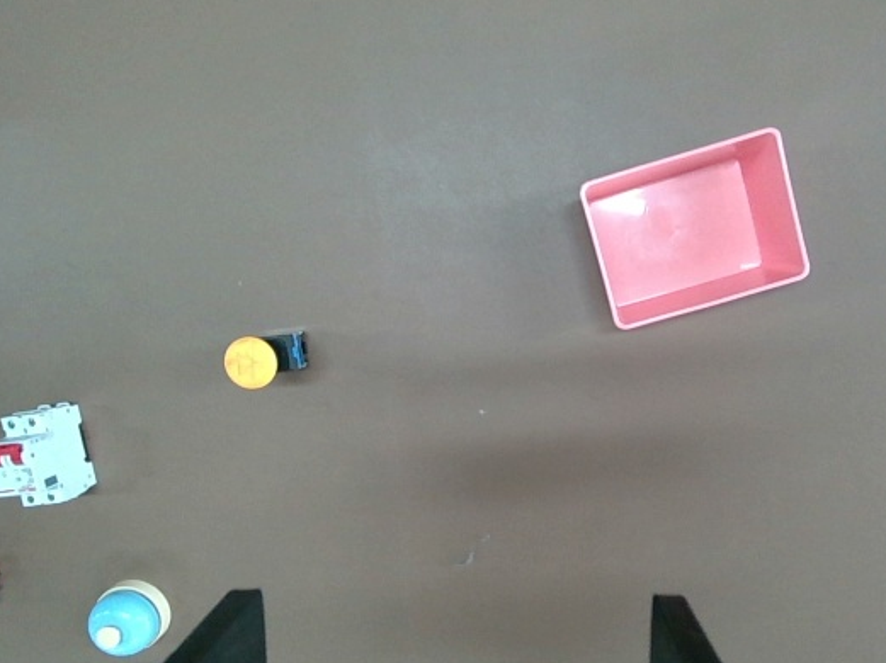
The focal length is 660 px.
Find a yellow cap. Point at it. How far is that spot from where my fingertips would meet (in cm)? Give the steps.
Where the fingertips would meet: at (464, 611), depth ≈ 16.4 cm
Yellow cap: at (249, 359), depth ≈ 48.3 cm
Forward = object depth − fingertip depth = 48.3 − 16.4 = 31.9 cm
Right of the fingertips ≈ -17.9 cm
Down from the fingertips ≈ -6.9 cm
Total distance = √(forward² + right² + down²) = √(31.9² + (-17.9)² + (-6.9)²) = 37.2 cm
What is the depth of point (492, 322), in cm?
55.2
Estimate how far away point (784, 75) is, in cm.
51.3
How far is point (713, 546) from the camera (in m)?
0.582
